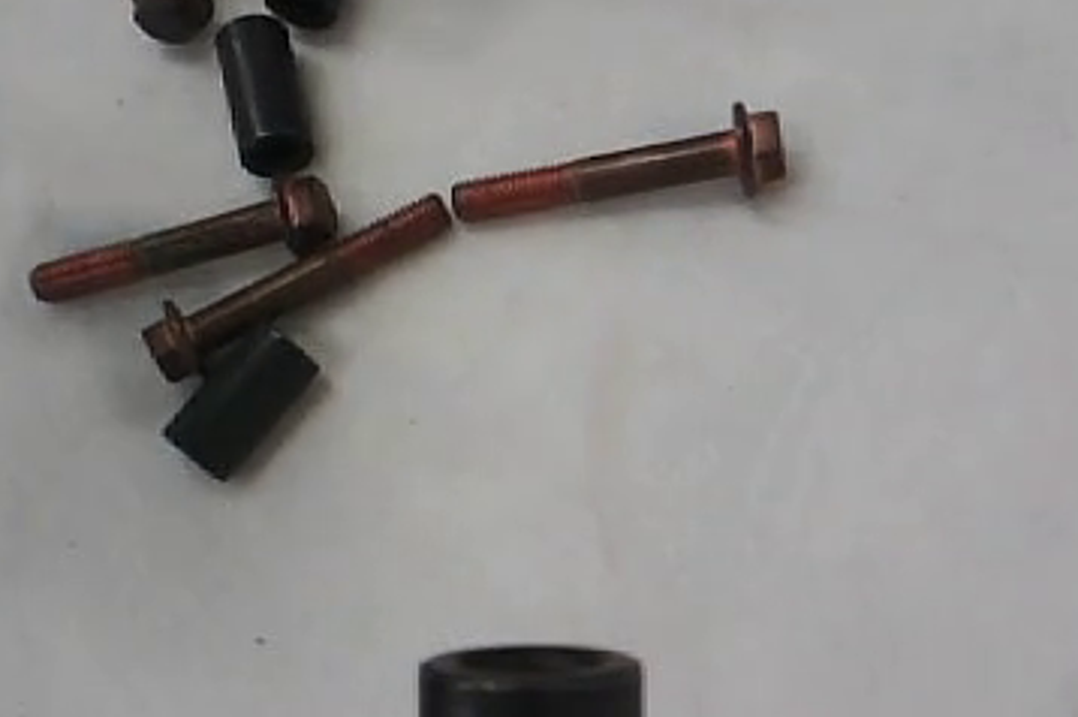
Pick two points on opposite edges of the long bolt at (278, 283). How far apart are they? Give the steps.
True span ≈ 6.9 cm
Endpoints: (151, 354), (435, 196)
Apparent span = sqrt((435 - 151)^2 + (354 - 196)^2) = 325 px
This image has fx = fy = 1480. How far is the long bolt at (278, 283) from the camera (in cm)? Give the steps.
Depth = focal length * true span / apparent span = 1480 * 6.9 / 325 = 31.4 cm
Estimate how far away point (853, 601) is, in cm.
28.8
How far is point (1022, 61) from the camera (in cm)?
30.7
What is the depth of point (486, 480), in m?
0.308
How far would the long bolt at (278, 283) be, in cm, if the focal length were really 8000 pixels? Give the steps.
Depth = focal length * true span / apparent span = 8000 * 6.9 / 325 = 169.8 cm
